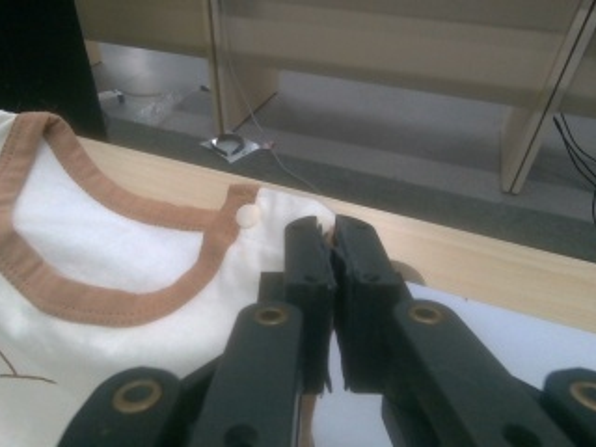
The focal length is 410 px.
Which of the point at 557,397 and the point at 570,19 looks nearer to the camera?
the point at 557,397

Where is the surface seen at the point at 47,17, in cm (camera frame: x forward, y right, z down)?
(106.8, -67.4, -55.4)

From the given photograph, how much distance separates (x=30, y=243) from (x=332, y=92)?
88.46 inches

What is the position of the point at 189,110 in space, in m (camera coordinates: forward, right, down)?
(2.001, -0.542, -0.560)

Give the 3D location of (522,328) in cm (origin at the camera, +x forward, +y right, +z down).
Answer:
(25.1, 13.8, 6.5)

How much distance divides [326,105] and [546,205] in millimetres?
1122

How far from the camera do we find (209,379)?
0.208 ft

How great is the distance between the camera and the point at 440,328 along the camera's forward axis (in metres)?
0.066

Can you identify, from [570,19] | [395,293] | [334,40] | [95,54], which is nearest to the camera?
[395,293]

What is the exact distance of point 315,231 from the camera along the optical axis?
0.101 metres

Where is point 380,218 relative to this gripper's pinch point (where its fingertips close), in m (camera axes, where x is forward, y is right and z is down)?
(0.252, 0.067, -0.011)

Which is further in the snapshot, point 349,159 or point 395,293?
point 349,159

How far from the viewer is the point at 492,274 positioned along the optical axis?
315 mm

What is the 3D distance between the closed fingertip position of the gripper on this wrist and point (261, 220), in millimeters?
24

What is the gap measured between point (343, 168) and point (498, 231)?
61.0cm

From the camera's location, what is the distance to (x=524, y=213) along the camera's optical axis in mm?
1441

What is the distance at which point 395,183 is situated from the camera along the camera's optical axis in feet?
5.140

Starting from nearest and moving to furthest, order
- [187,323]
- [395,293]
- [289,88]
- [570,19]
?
[395,293] < [187,323] < [570,19] < [289,88]

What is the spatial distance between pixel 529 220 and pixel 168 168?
1.364 metres

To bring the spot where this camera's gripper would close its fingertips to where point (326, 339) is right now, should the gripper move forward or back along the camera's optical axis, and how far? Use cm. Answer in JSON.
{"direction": "back", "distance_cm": 3.3}

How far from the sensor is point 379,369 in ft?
0.259

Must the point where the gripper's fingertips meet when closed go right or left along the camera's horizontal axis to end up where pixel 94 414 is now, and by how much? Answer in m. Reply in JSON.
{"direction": "left", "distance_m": 0.032}

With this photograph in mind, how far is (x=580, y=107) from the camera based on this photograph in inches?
50.46

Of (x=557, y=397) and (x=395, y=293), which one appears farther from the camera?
(x=395, y=293)

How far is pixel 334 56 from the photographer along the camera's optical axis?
146.4cm

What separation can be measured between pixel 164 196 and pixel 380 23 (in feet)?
3.996

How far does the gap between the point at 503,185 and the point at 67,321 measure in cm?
167.8
